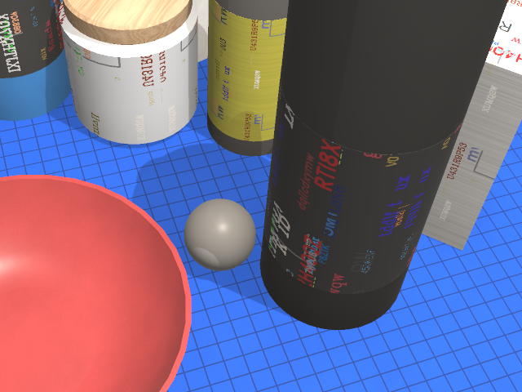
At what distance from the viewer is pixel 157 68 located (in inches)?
19.51

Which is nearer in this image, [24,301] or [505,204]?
[24,301]

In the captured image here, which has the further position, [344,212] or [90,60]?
[90,60]

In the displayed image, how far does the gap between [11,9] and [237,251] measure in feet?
0.65

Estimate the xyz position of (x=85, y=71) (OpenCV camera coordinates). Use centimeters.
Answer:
(-10.9, -7.7, 50.2)

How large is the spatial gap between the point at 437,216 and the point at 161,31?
20.2 centimetres

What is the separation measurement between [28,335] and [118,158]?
140mm

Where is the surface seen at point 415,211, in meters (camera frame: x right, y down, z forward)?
(0.075, 0.008, 0.396)

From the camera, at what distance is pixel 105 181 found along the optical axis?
0.53 m

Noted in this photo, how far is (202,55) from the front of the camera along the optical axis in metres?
0.60

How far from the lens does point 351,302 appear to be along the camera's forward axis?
0.45 meters

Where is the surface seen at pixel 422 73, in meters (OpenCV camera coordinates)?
(0.062, -0.047, 0.314)

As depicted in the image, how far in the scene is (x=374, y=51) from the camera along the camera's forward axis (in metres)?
0.31

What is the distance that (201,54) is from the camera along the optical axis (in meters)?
0.60

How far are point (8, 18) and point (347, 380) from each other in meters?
0.29

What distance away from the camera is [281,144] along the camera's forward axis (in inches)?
15.25

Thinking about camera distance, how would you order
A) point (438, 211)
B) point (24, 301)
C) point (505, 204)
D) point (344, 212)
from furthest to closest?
point (505, 204) > point (438, 211) > point (24, 301) > point (344, 212)

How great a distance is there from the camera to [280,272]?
45.3cm

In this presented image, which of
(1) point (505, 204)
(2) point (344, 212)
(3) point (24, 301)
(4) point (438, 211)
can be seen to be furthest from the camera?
(1) point (505, 204)

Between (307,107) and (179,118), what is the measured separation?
20.8 centimetres

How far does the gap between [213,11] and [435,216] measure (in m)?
0.18

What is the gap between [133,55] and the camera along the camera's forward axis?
0.48 m

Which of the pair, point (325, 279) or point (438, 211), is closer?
point (325, 279)
